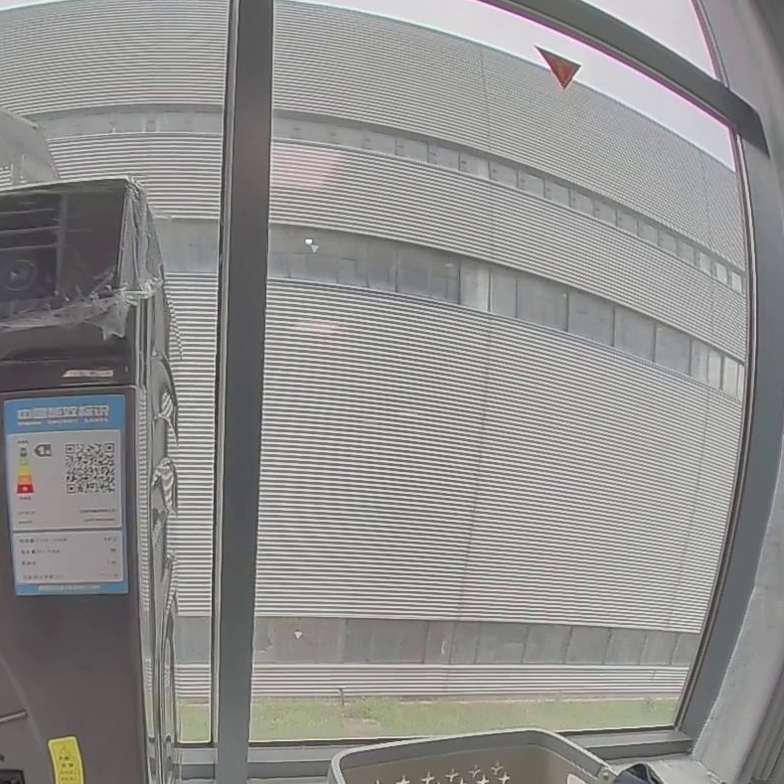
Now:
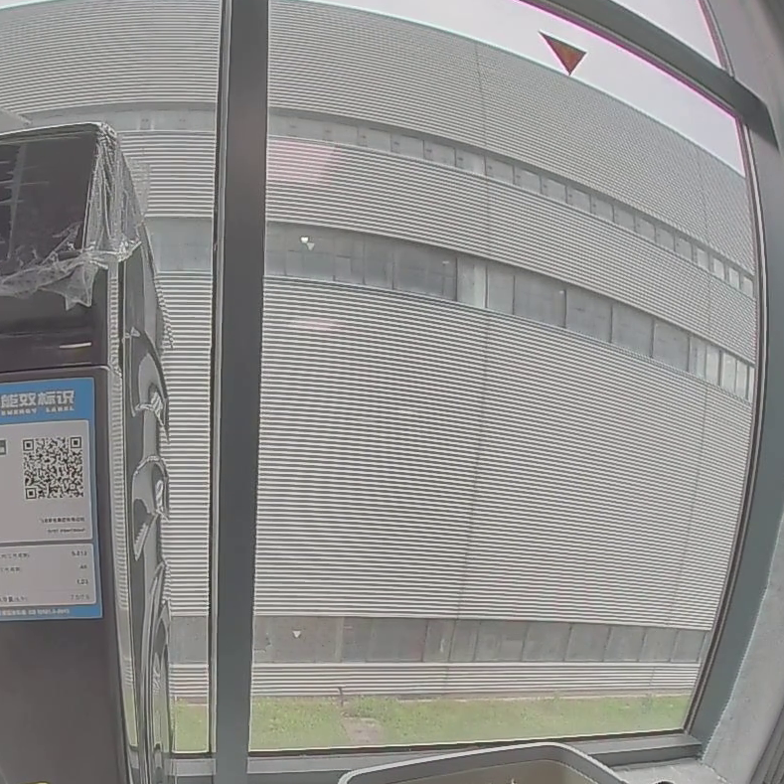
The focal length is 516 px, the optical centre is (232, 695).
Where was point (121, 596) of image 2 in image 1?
[143, 577]
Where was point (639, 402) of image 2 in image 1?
[629, 407]
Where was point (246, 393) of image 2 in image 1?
[251, 395]
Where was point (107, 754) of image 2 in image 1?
[129, 715]
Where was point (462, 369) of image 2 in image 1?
[456, 375]
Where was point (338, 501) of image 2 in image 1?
[336, 501]
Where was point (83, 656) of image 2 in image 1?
[112, 627]
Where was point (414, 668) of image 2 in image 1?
[409, 662]
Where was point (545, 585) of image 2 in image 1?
[536, 583]
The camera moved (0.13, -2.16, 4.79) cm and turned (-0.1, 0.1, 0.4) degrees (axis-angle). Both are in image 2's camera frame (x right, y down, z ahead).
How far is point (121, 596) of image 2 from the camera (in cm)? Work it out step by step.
In image 1: (143, 577)
Lens distortion: small
Corrected for the turn = (143, 577) rotated by (0.1, -0.1, -0.4) degrees = (141, 577)
Shift in x = 141 - 121 = 20 px
Pixels from centre = 141 - 232 = -91 px
Depth = (focal length · move right - pixels from centre · move ahead) / shift = (516 · 0.13 - (-91) · 4.79) / 20 = (67.08 - (-435.89)) / 20 = 502.97 / 20 = 25.1 cm
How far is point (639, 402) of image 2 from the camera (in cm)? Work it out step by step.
In image 1: (629, 407)
Lens distortion: too large to triangulate
Depth ≈ 91.8 cm
